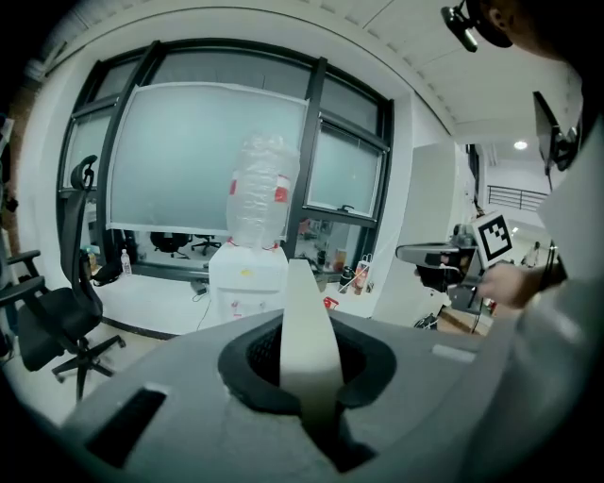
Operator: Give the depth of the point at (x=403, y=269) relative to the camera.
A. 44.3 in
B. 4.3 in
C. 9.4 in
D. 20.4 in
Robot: A
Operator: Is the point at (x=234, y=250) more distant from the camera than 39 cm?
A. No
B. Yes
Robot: B
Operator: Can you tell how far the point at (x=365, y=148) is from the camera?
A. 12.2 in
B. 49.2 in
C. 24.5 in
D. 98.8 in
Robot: B
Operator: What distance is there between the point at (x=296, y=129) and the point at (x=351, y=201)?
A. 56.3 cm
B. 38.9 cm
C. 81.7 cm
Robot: C
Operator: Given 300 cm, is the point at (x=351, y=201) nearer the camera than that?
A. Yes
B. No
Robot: A
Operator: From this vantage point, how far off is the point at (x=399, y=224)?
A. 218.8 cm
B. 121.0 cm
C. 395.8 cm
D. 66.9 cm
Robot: B
